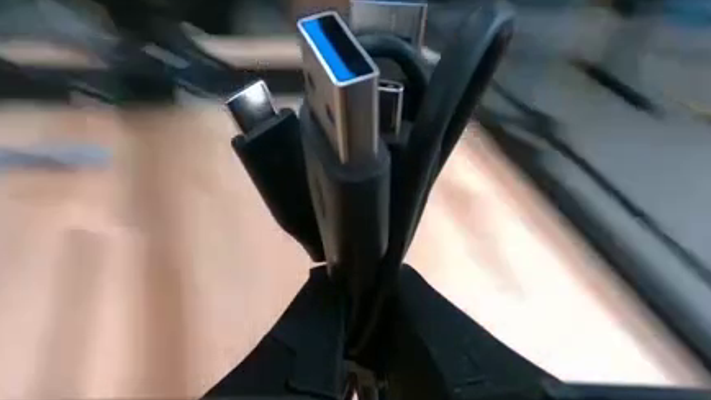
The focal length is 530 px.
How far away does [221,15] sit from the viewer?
91.9cm

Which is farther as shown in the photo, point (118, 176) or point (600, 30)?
point (600, 30)

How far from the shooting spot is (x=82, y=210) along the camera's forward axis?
39.9 cm

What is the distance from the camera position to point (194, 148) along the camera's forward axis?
0.491 meters

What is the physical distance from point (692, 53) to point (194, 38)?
13.260 ft

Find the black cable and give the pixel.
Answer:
(382,182)

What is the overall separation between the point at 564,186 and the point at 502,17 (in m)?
0.447

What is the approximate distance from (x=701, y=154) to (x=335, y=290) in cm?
294.3

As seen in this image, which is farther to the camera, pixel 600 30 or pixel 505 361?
pixel 600 30

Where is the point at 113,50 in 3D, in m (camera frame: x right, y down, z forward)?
(-0.265, -0.165, 0.553)

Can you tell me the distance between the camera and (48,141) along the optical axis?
1.527ft

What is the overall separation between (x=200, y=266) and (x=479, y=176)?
282 millimetres

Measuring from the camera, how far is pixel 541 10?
3574 mm

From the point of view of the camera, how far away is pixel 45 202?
1.310ft

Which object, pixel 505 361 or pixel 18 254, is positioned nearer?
pixel 505 361

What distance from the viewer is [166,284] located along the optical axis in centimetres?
35.4

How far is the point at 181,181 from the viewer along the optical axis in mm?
449

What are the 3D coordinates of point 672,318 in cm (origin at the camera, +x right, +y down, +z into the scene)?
(22.3, 8.4, 39.3)
